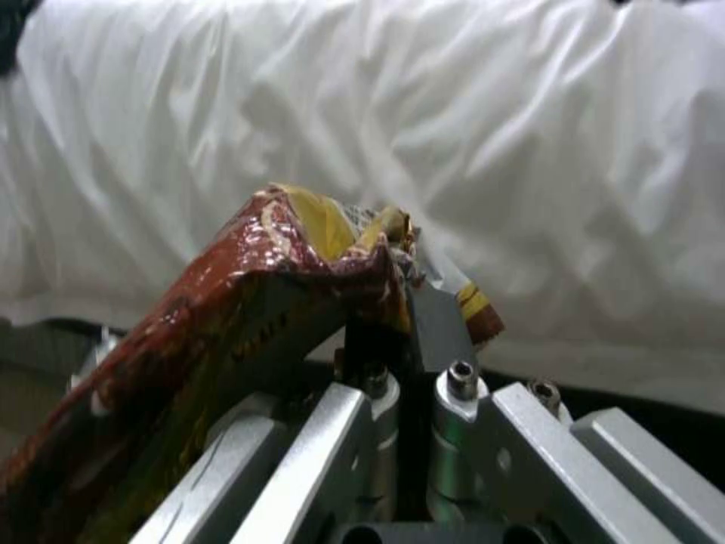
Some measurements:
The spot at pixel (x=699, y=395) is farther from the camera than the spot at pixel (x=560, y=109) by 39 millimeters.
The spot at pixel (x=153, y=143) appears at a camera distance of 335 millimeters.
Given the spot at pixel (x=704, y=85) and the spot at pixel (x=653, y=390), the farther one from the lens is the spot at pixel (x=653, y=390).
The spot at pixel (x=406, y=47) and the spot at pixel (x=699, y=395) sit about 300 millimeters from each other.
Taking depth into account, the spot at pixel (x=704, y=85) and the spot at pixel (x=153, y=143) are 416 millimeters apart.
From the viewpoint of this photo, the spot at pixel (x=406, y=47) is 271 millimeters away.
